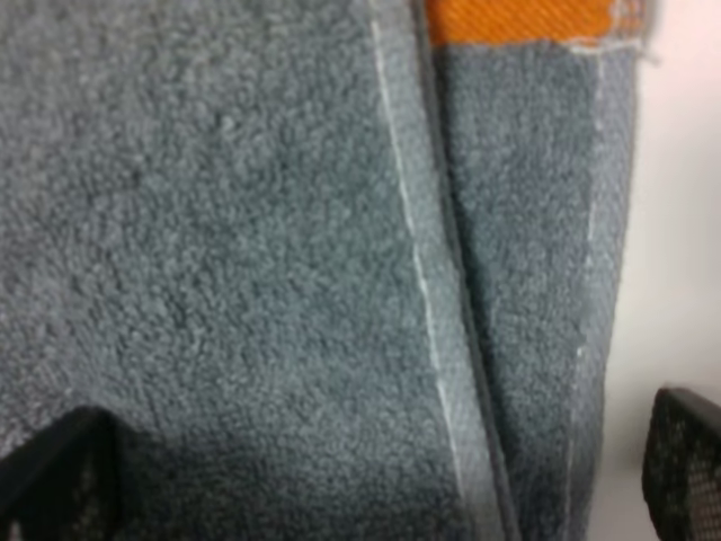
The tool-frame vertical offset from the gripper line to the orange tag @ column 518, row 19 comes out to 70 mm up.
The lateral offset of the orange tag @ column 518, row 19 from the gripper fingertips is 20 mm to the right.
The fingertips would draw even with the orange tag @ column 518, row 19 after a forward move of 13 mm.
